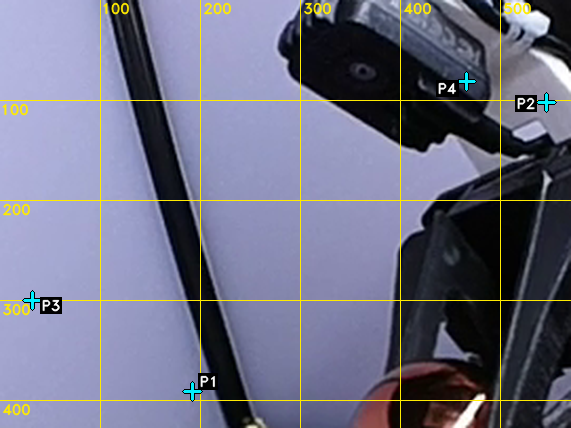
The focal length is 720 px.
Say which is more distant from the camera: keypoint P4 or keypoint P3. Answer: Keypoint P3.
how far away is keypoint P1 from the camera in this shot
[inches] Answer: Approx. 37.7 in.
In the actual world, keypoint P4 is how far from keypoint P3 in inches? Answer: Approx. 26.8 in.
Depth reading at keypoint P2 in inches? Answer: Approx. 7.9 in.
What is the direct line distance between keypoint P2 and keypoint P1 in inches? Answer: Approx. 32.7 in.
